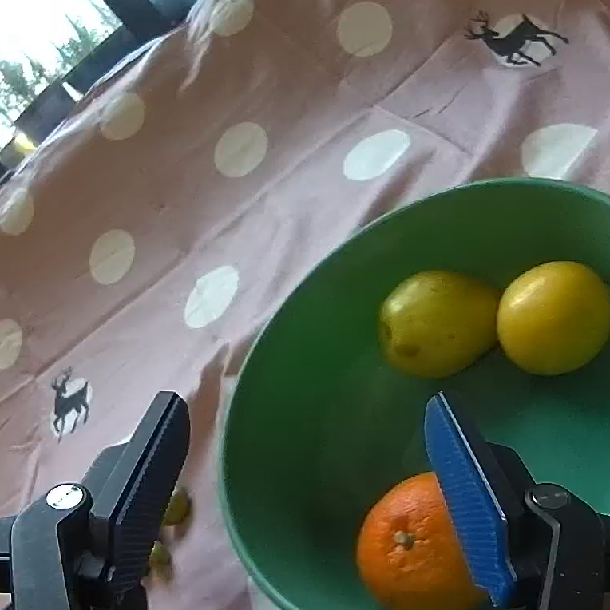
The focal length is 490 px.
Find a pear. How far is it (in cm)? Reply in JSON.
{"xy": [434, 322], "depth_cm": 22.6}
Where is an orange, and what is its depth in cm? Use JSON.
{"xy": [410, 550], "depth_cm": 15.5}
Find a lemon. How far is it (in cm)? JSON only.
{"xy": [554, 316], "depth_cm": 19.1}
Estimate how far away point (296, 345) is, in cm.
25.1
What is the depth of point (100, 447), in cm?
37.4
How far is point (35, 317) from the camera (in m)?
0.554
